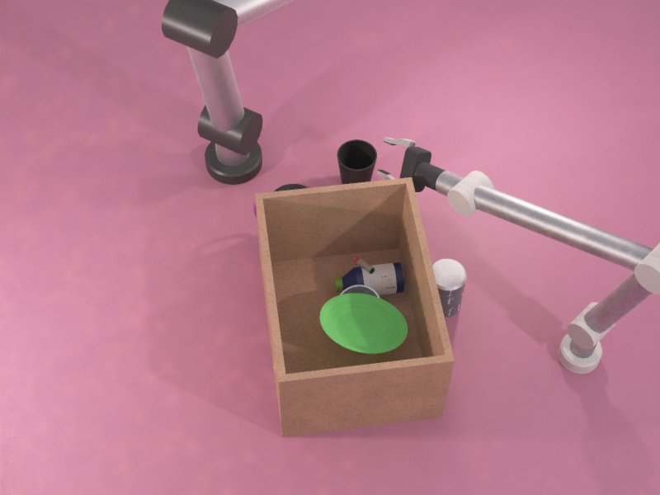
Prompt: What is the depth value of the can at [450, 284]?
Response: Around 2.02 metres

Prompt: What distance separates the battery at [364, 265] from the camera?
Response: Around 2.09 metres

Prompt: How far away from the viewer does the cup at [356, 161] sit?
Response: Around 2.28 metres

